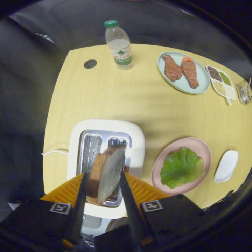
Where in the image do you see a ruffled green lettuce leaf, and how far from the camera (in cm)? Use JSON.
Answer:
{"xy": [181, 167], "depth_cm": 28.3}

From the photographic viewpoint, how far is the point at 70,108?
34.6 centimetres

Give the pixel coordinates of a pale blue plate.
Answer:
[203, 75]

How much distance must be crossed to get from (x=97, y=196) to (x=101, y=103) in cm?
29.8

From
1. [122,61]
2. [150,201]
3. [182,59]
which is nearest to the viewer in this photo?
[150,201]

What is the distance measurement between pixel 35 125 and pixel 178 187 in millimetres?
705

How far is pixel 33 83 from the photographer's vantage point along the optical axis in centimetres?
37.7

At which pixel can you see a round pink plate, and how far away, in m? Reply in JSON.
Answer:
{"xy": [201, 147], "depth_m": 0.291}

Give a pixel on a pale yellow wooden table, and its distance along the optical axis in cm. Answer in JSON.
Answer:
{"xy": [122, 97], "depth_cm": 34.0}

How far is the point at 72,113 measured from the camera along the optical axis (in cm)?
34.3

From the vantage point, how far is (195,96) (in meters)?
0.331

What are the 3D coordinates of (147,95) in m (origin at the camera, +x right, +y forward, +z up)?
(0.068, 0.338, 0.104)

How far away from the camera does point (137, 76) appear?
35.0 cm

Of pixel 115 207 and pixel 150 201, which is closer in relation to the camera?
pixel 150 201

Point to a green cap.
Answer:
[111, 24]

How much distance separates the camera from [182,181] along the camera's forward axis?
0.884ft

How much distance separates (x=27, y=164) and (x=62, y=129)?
44.6 cm

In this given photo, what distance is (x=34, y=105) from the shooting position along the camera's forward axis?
0.428m

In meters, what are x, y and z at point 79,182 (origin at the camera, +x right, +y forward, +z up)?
(-0.049, 0.105, -0.072)

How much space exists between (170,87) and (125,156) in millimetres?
299

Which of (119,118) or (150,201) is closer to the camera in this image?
(150,201)

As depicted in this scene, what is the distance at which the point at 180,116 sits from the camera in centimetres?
32.4

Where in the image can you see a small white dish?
(226,165)
